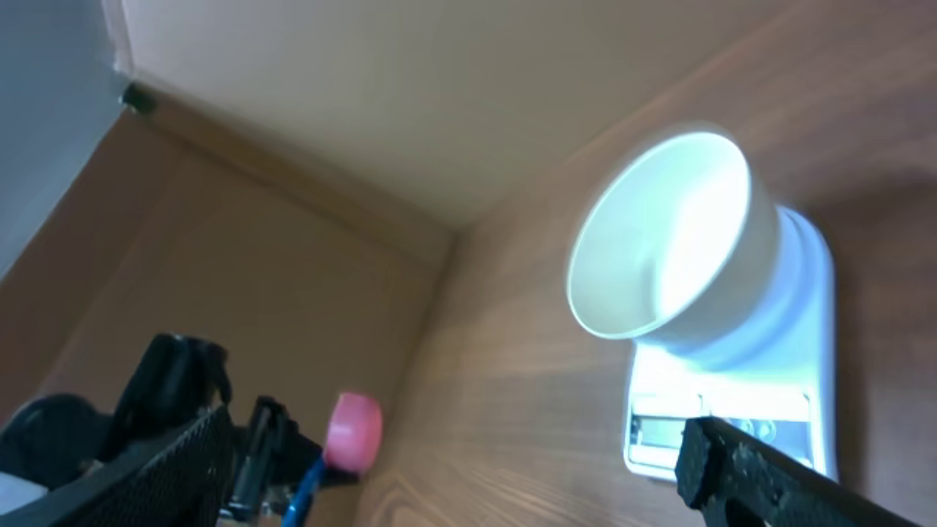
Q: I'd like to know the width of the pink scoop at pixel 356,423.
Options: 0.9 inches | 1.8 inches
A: 1.8 inches
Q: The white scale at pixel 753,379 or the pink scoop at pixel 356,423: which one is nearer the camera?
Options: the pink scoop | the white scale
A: the white scale
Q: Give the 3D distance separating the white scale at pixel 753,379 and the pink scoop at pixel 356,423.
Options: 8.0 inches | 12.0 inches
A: 12.0 inches
